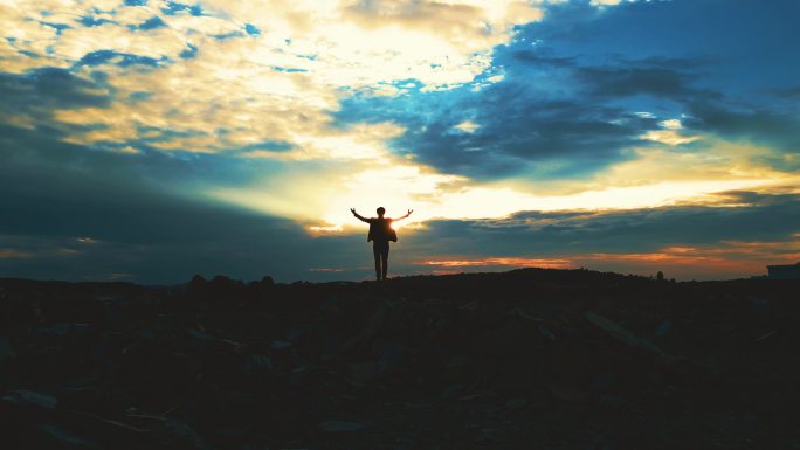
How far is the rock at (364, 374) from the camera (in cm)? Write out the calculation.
Edges: (350, 371), (376, 371)
True size ≈ 32.2 cm
Apparent size = 376 − 350 = 26 px
Focal length ≈ 580 px
Depth = focal length × true size ÷ apparent size = 580 × 32.2 ÷ 26 = 718.3 cm
